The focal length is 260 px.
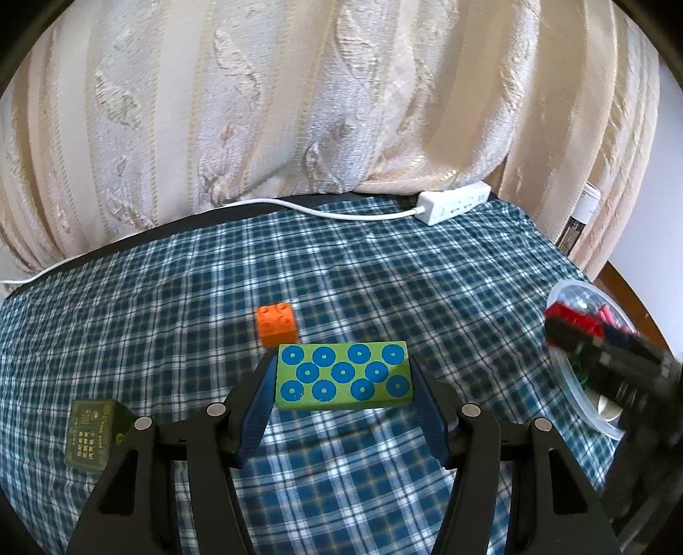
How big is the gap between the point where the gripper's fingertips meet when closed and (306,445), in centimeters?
8.6

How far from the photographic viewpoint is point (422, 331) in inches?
9.31

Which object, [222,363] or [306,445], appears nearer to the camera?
[306,445]

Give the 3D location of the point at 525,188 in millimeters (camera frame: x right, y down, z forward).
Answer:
(426, -234, 469)

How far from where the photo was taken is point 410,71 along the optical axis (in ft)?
0.853

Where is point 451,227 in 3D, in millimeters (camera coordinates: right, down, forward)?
(166, -93, 368)

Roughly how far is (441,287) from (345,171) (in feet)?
0.658

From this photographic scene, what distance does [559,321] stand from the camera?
129 mm

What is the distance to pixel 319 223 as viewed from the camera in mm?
355

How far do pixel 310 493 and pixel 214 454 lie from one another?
0.123 m

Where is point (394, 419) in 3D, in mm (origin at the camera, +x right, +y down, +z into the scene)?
(39, 98, 178)

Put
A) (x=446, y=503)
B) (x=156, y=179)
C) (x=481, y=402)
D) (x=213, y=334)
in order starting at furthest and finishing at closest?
(x=156, y=179)
(x=213, y=334)
(x=481, y=402)
(x=446, y=503)

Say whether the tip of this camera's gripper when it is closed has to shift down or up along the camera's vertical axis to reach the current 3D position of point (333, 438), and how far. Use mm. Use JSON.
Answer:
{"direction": "down", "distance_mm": 72}

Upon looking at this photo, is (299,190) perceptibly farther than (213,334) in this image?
Yes

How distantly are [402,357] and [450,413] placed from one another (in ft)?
0.137

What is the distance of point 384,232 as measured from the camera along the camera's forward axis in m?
0.345

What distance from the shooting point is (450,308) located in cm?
25.6

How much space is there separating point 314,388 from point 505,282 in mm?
290

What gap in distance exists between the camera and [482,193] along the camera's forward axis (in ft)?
1.328

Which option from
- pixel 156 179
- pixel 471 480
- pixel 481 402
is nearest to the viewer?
pixel 471 480

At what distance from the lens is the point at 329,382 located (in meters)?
0.106

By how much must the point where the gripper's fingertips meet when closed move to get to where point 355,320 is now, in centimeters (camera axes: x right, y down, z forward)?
(1.3, -0.5, 11.2)

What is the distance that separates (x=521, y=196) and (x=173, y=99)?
2.278ft

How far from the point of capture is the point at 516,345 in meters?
0.222

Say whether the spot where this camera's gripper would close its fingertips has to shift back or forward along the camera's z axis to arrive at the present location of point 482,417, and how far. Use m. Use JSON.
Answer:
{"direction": "back", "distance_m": 0.061}

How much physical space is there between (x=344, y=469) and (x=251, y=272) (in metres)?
0.218

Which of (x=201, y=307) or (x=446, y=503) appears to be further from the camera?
(x=201, y=307)
